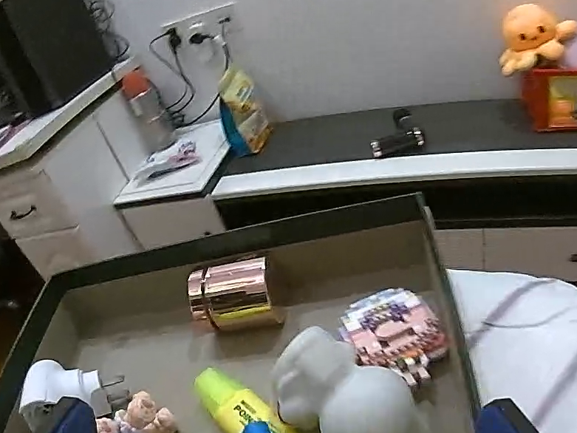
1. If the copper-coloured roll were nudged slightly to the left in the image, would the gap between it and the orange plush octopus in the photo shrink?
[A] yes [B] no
[B]
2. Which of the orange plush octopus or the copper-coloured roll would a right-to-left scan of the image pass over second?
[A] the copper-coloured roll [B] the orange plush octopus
[A]
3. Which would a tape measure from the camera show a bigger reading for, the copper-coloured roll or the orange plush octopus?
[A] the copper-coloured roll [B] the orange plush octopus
[B]
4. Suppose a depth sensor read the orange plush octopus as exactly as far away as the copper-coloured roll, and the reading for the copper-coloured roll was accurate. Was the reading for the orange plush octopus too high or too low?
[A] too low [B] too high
[A]
